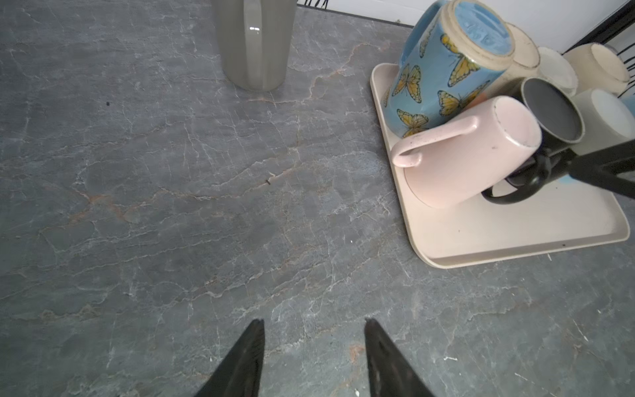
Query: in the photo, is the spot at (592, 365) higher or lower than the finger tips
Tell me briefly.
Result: The spot at (592, 365) is lower in the photo.
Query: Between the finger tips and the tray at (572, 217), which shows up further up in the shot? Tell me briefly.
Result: In the shot, the tray at (572, 217) appears further up.
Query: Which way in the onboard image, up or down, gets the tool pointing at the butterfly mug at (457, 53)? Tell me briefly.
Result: Should be up.
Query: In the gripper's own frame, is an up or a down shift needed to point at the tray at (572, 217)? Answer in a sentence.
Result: In the tool frame, pointing straight at the tray at (572, 217) requires the gripper to move down.
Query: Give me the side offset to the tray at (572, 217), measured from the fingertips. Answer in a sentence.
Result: It's 37.9 centimetres to the right.
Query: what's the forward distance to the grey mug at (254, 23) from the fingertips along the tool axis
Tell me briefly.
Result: 14.8 centimetres more.
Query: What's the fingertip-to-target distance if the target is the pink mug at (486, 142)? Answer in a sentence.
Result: That's about 20.2 centimetres.
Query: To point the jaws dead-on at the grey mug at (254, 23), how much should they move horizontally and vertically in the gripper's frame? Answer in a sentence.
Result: Move the gripper 4.4 centimetres to the left and 12.6 centimetres up.
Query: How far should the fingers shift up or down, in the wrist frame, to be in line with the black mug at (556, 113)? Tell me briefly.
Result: Just 6.2 centimetres up.
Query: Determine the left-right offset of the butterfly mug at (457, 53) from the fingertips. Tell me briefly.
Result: Around 12.9 centimetres to the right.
